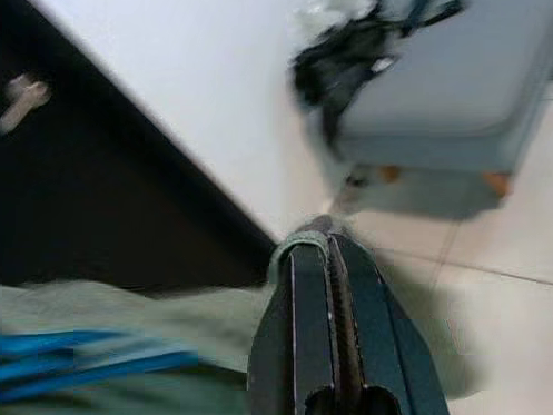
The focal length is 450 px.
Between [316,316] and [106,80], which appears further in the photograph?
[106,80]

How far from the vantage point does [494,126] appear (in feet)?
2.770

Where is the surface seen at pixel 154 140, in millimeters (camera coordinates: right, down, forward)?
(-264, -145, 973)

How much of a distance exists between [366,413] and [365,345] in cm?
1.1

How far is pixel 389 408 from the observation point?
6.8cm

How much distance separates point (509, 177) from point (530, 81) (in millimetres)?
225

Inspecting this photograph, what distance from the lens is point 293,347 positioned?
74 millimetres

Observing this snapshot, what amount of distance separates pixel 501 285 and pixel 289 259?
99.4 cm

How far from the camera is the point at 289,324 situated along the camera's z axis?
77mm

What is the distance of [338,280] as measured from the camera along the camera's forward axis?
0.284 feet

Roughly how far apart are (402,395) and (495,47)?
3.266ft

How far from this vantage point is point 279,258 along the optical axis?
9.6 centimetres

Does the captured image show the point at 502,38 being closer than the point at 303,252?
No

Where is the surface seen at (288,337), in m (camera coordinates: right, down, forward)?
(0.002, 0.021, 0.075)

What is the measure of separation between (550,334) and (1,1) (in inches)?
46.83

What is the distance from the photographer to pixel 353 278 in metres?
0.086

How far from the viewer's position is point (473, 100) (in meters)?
0.841

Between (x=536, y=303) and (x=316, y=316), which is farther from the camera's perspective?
(x=536, y=303)

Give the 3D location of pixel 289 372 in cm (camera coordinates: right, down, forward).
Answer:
(0.2, 2.6, 7.2)

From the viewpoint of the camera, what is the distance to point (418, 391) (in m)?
0.069
